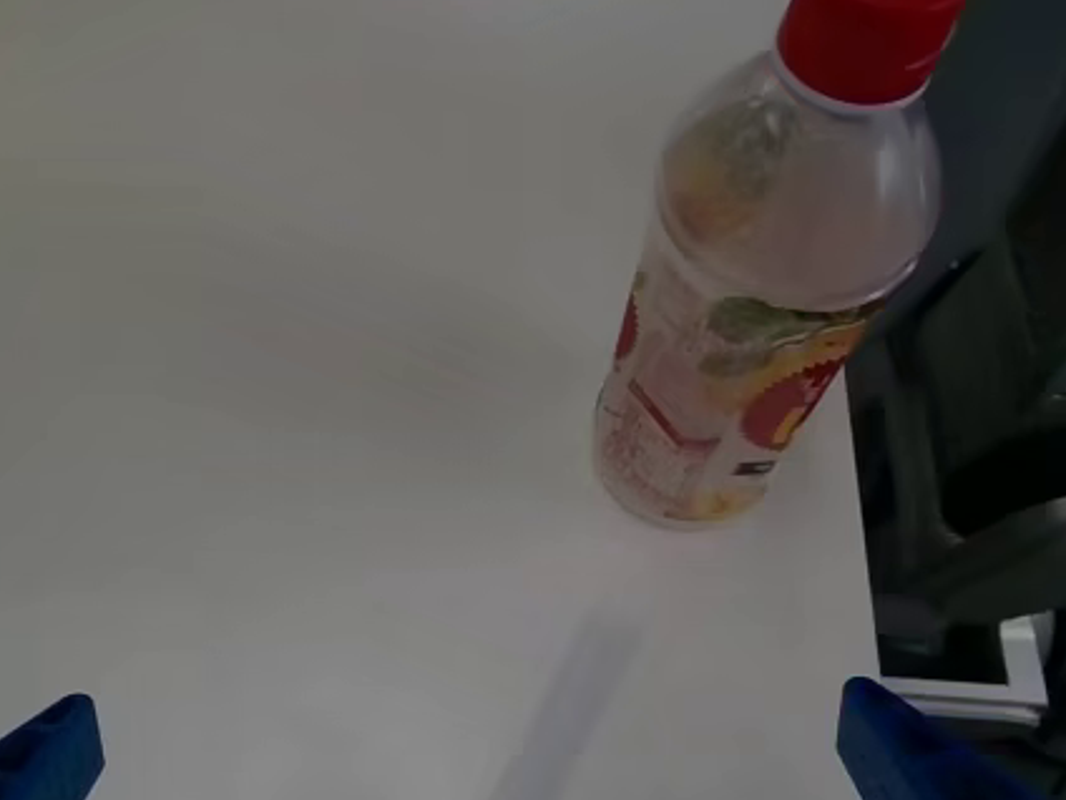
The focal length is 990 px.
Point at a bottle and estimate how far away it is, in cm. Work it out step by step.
Position in the image: (760, 283)
Opposite edges: (669, 140), (894, 292)
Span in pixels = sqrt((894 - 669)**2 + (292 - 140)**2) = 272 px
True span ~ 6.4 cm
Depth = focal length * true span / span in pixels = 990 * 6.4 / 272 = 23.3 cm
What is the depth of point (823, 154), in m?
0.209
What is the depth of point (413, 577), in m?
0.347
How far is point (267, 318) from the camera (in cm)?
39.5
